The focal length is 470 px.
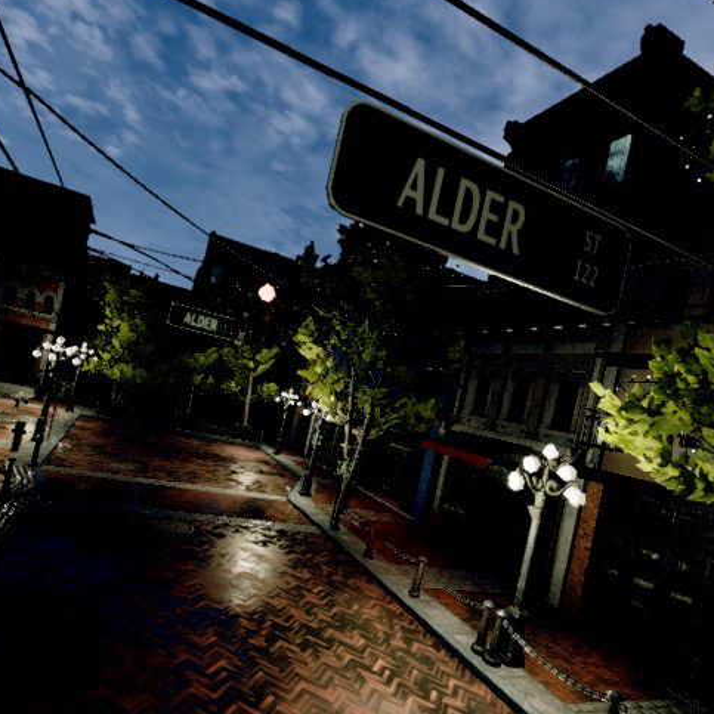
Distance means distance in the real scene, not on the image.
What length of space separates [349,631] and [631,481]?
7.00 m

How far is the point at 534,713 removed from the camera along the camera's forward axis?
657 centimetres

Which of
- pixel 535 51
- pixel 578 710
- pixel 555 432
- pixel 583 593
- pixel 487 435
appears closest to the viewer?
pixel 535 51

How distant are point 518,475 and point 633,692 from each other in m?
4.14

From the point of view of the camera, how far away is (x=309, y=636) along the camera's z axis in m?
7.31

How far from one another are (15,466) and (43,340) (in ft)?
61.2

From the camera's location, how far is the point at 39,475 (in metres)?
11.7

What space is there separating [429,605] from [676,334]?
8070mm

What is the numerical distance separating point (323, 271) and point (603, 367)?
8.52 metres

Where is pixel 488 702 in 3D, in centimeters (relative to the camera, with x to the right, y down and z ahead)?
(187, 501, 679)

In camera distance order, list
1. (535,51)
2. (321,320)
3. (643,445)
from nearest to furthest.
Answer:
(535,51)
(643,445)
(321,320)

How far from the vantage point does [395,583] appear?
33.7 feet

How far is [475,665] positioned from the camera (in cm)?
750

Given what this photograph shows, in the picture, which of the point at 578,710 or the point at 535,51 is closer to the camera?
the point at 535,51

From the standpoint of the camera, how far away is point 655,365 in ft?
18.6

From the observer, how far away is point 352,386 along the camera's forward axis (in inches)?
649

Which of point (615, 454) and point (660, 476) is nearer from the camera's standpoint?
point (660, 476)

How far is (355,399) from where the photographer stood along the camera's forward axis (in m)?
17.4

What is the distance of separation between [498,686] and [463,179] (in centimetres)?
764

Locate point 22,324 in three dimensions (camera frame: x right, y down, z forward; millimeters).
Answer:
(-19983, -1958, 26482)

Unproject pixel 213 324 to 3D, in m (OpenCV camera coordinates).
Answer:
(-3.13, -0.70, 9.98)

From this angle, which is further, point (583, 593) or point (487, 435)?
point (487, 435)

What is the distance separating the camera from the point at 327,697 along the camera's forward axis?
5.91 m
